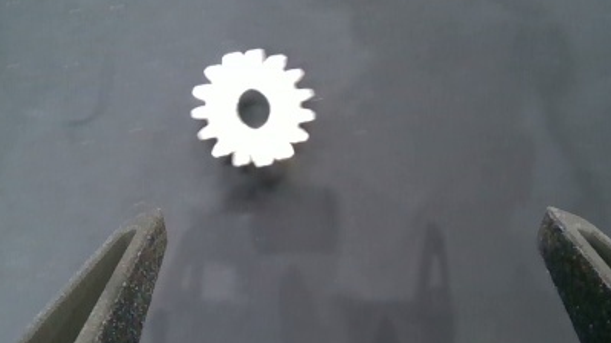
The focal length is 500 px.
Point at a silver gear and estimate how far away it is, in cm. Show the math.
Pixel: (250, 71)
Endpoints: (253, 49), (253, 163)
Span in pixels = 163 − 49 = 114 px
Actual span ≈ 4.0 cm
Distance = focal length × actual span ÷ span in pixels = 500 × 4.0 ÷ 114 = 17.5 cm
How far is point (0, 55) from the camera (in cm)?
19.7
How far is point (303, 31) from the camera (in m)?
0.204
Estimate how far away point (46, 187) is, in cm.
20.3
